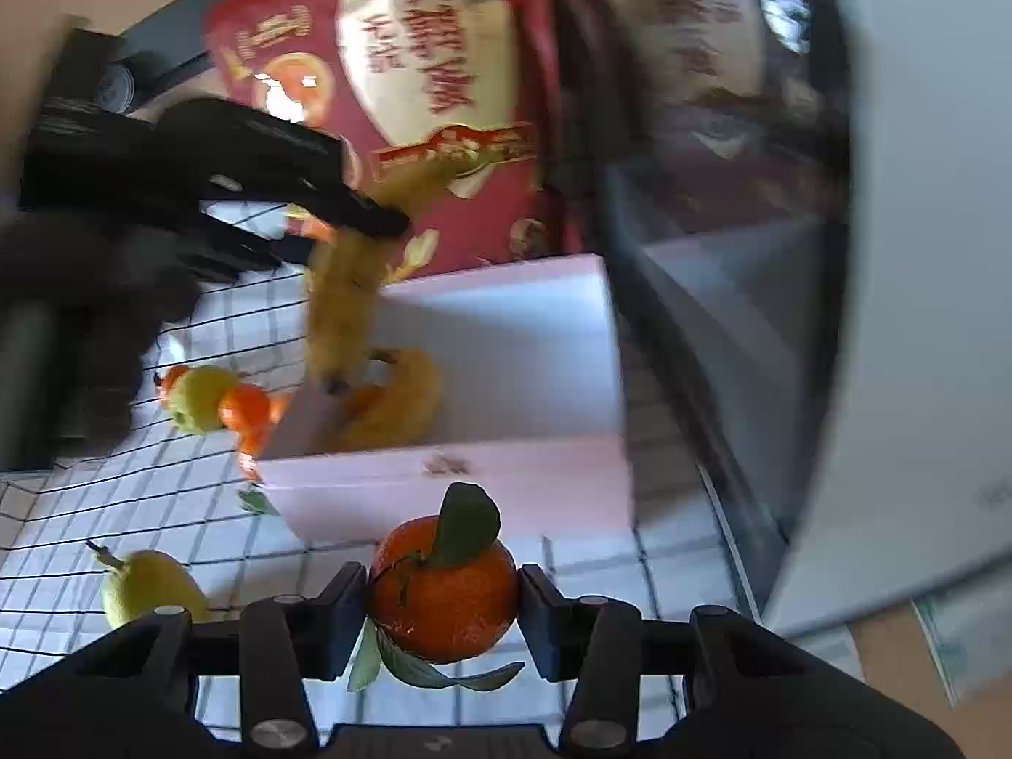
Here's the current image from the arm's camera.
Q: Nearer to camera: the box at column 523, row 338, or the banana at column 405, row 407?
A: the banana
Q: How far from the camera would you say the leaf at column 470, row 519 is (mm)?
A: 112 millimeters
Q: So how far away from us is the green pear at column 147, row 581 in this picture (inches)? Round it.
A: 10 inches
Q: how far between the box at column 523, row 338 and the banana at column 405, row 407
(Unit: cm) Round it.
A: 12 centimeters
